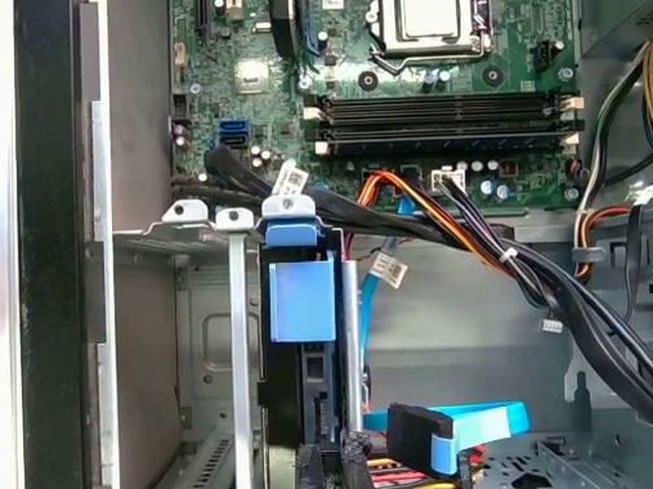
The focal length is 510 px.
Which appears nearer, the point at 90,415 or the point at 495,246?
the point at 90,415

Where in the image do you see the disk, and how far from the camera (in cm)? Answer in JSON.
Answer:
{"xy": [303, 299], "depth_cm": 16.6}

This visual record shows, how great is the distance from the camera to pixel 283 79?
0.312 metres

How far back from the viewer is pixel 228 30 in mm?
310

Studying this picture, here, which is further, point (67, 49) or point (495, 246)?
point (495, 246)

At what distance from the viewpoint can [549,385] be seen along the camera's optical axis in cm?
32.2

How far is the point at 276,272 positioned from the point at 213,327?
6.53 inches

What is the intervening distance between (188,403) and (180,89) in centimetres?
19.4

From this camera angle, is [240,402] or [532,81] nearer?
[240,402]

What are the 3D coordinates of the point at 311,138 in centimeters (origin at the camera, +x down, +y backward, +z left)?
(-6.0, -29.2, 0.9)

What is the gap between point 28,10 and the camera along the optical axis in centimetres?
15.3

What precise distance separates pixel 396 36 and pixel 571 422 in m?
0.261

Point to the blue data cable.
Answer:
[455, 424]

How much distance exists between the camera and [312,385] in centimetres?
17.0

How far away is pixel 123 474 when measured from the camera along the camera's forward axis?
0.651ft

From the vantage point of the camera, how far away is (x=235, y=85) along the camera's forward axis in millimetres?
311

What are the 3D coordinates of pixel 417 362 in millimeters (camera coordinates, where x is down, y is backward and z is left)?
(74, -321, -57)

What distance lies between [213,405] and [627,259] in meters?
0.242

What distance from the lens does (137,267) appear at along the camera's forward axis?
24.5 cm
